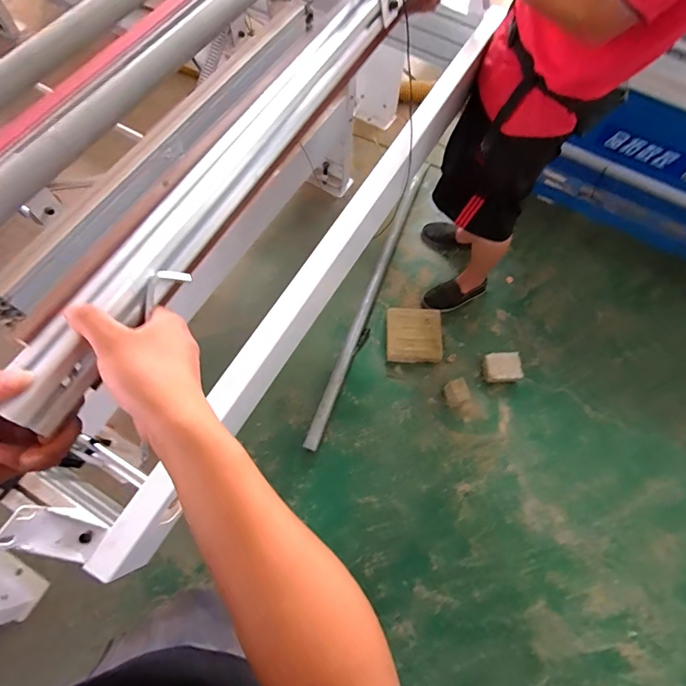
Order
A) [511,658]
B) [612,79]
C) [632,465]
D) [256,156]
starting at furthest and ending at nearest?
[632,465], [511,658], [612,79], [256,156]

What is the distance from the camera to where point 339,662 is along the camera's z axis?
0.826 ft

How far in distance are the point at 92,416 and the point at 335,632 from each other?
1038mm

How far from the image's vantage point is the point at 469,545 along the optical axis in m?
1.294

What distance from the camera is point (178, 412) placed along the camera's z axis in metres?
0.299

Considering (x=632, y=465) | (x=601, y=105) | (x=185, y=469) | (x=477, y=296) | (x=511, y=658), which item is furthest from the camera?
(x=477, y=296)

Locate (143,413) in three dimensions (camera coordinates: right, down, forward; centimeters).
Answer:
(-14.4, 5.1, 30.2)

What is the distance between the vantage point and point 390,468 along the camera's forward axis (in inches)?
54.74

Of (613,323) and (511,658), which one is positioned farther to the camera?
(613,323)

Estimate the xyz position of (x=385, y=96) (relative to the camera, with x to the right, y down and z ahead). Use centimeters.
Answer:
(19.5, -113.0, 191.6)

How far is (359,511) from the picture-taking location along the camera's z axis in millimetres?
1340

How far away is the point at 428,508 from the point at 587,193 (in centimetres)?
138.0

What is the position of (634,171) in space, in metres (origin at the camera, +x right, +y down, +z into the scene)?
(1.128, -0.662, 1.615)

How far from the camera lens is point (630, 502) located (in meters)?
1.375

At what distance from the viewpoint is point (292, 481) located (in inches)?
54.42

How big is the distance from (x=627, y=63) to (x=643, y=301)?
120.8 centimetres

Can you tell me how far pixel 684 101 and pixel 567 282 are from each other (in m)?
0.676

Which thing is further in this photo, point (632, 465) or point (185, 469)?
point (632, 465)

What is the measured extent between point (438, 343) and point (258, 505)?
1280 mm

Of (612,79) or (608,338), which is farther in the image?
(608,338)

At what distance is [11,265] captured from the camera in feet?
2.495

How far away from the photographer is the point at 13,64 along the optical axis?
0.779m

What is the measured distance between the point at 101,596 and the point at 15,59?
1380mm
